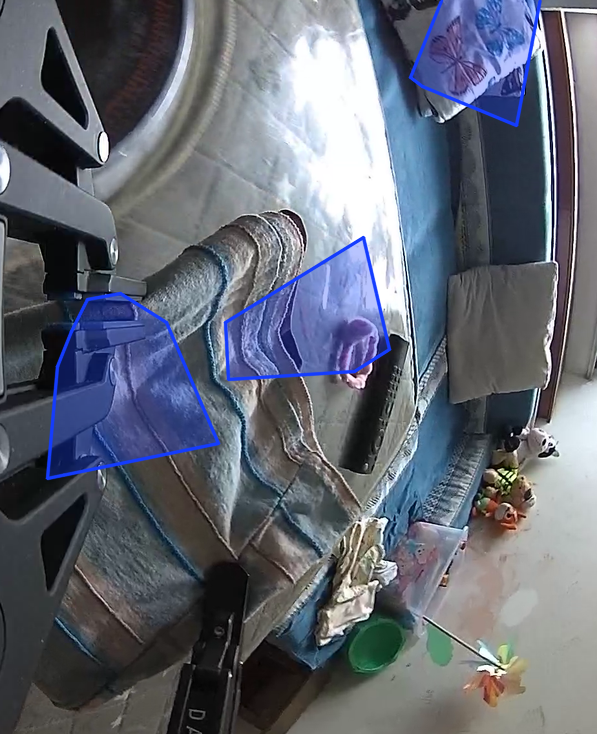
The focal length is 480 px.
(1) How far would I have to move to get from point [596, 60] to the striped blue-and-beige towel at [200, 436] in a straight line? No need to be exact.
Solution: 97 in
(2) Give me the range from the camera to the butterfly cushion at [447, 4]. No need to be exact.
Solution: 39 in
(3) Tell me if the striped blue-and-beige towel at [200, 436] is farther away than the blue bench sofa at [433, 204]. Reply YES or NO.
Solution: NO
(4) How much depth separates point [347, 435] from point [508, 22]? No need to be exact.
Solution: 22 in
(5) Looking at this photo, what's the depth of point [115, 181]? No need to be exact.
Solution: 9 in
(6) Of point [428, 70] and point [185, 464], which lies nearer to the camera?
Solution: point [185, 464]
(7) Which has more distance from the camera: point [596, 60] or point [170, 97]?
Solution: point [596, 60]
